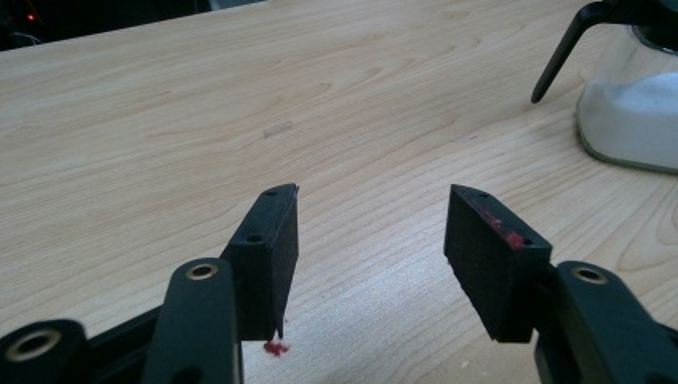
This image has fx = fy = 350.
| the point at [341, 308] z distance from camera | 5.7 inches. |
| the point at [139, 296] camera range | 6.0 inches. |
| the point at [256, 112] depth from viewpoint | 10.0 inches. |
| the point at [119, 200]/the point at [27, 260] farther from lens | The point at [119, 200]. |
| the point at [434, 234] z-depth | 6.8 inches. |
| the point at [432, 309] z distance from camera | 5.7 inches. |
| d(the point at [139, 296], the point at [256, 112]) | 5.9 inches. |
